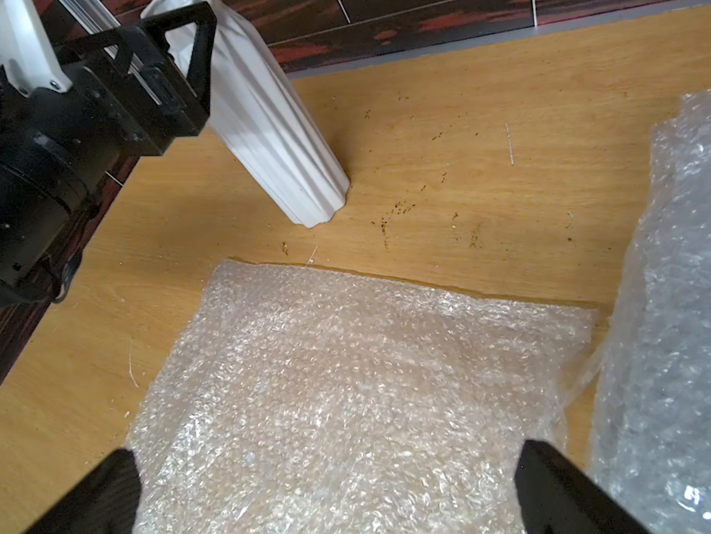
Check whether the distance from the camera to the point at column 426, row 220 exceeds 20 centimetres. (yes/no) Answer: Yes
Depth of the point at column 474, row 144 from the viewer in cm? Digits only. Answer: 41.9
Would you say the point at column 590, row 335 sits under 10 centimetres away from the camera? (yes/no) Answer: No
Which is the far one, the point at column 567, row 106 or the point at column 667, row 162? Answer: point at column 567, row 106
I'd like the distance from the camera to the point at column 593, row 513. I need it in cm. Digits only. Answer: 8.3
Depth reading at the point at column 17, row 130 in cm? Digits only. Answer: 20.0
